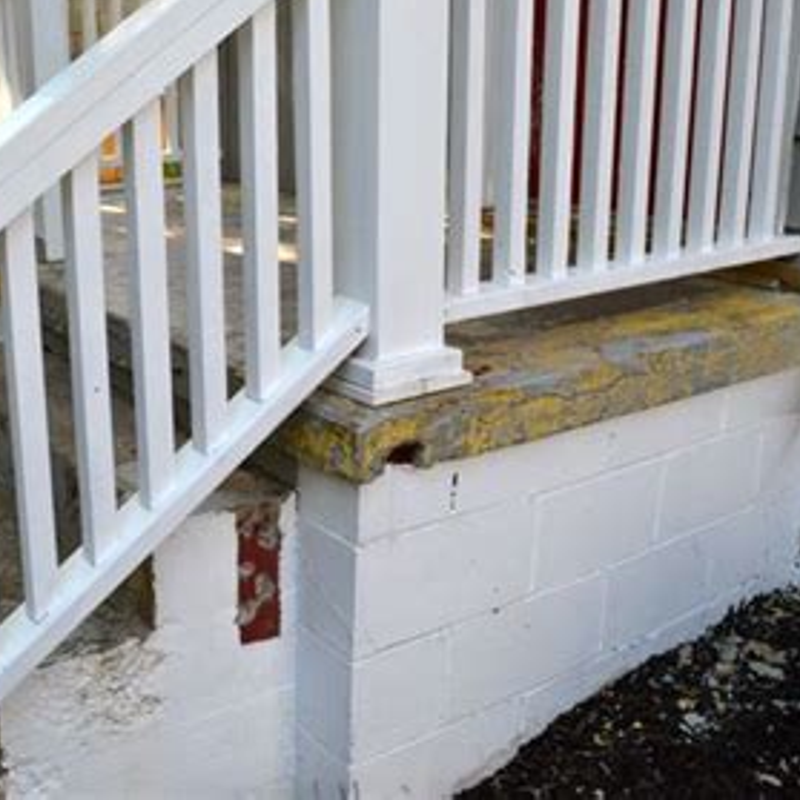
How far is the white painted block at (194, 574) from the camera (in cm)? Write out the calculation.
Edges: (200, 512), (200, 631)
Physical span ≈ 18.4 cm
Apparent span = 631 - 512 = 119 px
Focal length ≈ 1170 px
Depth = focal length × physical span / apparent span = 1170 × 18.4 / 119 = 180.9 cm
